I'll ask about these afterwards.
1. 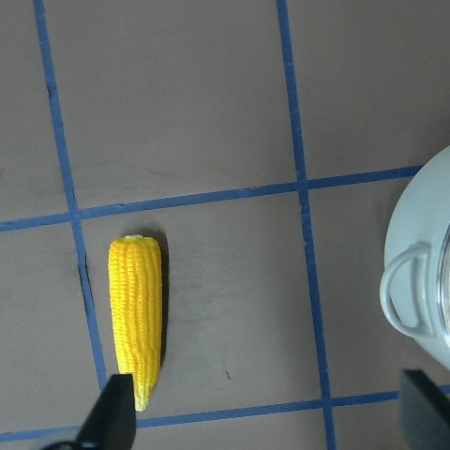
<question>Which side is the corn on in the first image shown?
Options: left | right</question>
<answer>left</answer>
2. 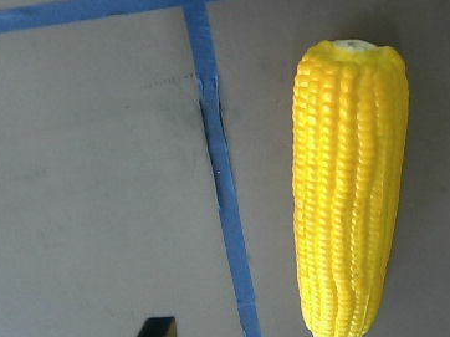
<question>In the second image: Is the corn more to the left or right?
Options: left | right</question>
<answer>right</answer>
